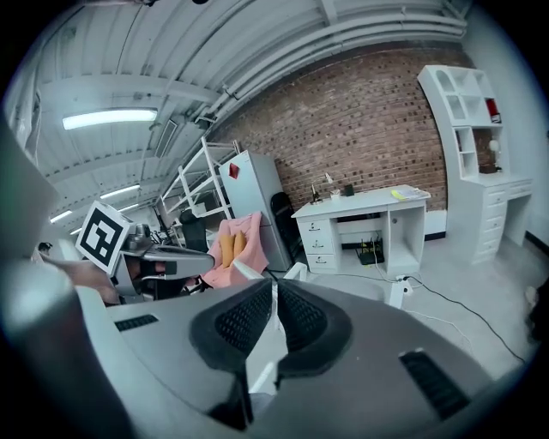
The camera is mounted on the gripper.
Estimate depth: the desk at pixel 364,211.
Depth: 92.2 centimetres.
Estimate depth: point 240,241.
Depth: 130.7 centimetres.
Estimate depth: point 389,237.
Depth: 87.8 centimetres.
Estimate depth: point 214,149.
Depth: 162.2 centimetres.
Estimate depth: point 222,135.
Depth: 208.5 centimetres.
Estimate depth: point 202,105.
Depth: 150.4 centimetres.
